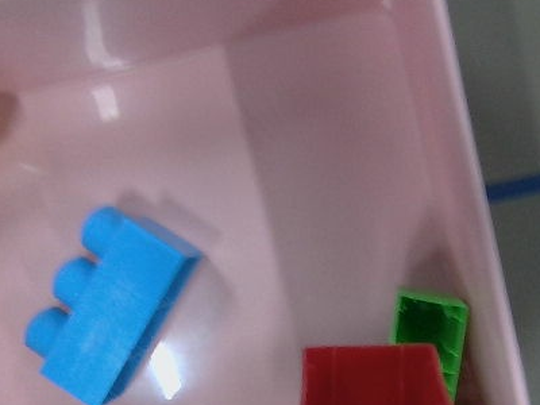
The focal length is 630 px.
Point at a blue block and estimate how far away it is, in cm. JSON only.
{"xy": [119, 297], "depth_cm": 32.0}
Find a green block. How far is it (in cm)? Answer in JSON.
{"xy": [428, 317], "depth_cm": 31.6}
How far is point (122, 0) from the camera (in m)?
0.260
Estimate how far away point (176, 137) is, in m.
0.346
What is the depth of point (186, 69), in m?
0.343
